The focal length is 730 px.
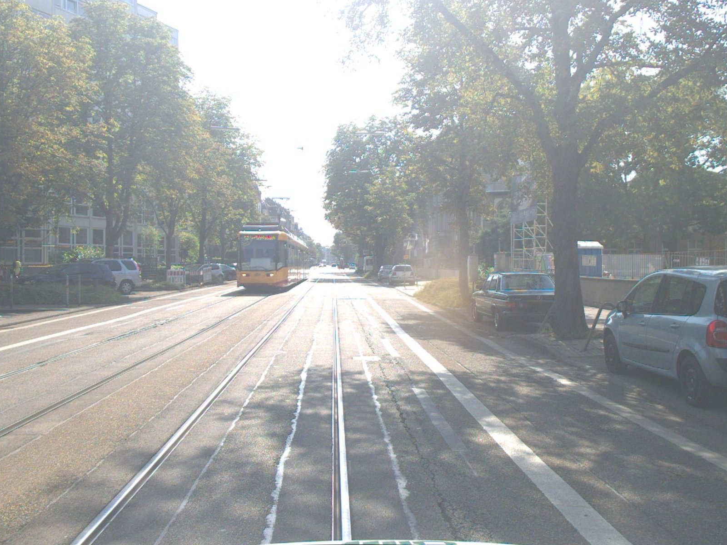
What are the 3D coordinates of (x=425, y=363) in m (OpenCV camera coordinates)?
(0.95, 1.32, 11.19)

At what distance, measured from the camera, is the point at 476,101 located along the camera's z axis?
18.9m

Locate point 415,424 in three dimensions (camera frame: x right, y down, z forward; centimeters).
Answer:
(49, 138, 700)

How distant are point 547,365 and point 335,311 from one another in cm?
1159

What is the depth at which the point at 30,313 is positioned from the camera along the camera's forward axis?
71.1ft

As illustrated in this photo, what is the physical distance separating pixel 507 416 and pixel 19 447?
4554 mm

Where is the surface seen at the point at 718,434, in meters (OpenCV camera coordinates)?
(3.46, 1.50, 7.18)

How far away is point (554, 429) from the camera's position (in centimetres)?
699

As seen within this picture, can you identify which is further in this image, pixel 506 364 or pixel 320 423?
pixel 506 364

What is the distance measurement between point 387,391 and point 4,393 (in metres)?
4.36

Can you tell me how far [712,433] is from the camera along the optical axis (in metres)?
7.21

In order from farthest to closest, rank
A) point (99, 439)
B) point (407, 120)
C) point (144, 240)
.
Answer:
point (144, 240)
point (407, 120)
point (99, 439)

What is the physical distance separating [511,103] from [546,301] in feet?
16.7

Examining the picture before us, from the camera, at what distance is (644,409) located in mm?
8268

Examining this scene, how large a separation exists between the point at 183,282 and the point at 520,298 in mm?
31206

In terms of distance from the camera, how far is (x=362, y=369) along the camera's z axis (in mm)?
10308

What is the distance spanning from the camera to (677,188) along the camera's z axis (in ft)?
152

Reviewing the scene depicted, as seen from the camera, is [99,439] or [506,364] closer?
[99,439]

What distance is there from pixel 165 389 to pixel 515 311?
10792 millimetres

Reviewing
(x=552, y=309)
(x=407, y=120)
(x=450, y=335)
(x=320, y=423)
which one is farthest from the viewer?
(x=407, y=120)

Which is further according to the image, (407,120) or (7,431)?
(407,120)

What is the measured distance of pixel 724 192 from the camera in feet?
169

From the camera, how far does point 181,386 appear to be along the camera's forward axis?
8.91m
